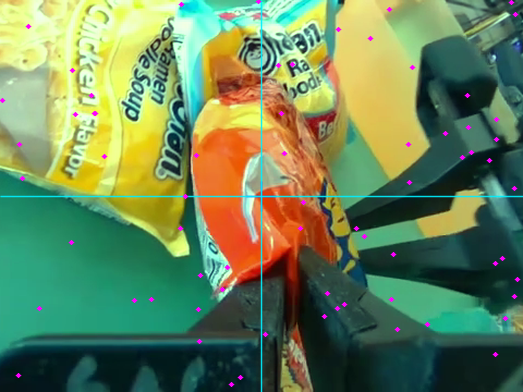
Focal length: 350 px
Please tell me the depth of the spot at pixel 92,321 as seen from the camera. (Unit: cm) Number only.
13.4
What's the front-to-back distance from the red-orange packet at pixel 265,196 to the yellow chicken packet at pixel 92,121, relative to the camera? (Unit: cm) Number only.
2.7
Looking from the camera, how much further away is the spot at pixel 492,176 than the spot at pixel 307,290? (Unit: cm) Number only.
8.8
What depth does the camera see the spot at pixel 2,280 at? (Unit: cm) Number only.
12.1
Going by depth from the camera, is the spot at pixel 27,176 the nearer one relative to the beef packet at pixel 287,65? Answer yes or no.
Yes
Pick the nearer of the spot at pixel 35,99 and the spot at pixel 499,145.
spot at pixel 35,99
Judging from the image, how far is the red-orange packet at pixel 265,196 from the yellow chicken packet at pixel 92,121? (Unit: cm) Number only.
7.4
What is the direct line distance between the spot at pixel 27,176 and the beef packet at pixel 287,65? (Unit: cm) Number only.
12.1
